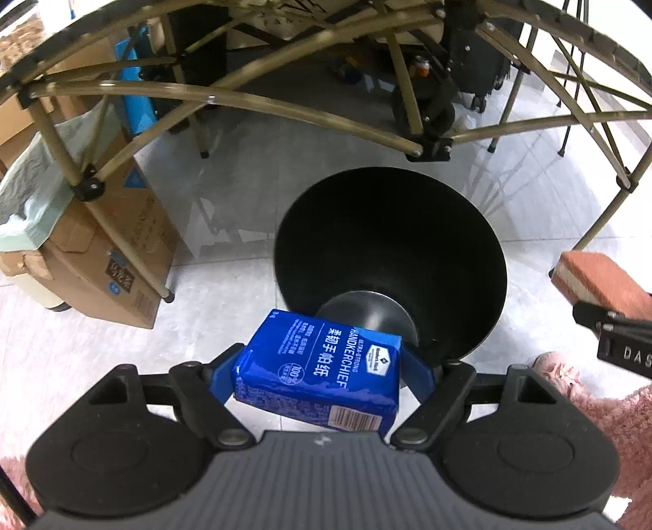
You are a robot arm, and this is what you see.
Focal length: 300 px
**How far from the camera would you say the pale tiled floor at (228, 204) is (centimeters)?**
66 centimeters

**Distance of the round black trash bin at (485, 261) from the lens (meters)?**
0.28 meters

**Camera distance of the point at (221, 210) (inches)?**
26 inches

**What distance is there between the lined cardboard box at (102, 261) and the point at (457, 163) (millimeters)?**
825 millimeters

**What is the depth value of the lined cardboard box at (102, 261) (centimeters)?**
36 centimeters

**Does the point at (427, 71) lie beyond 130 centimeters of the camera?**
no

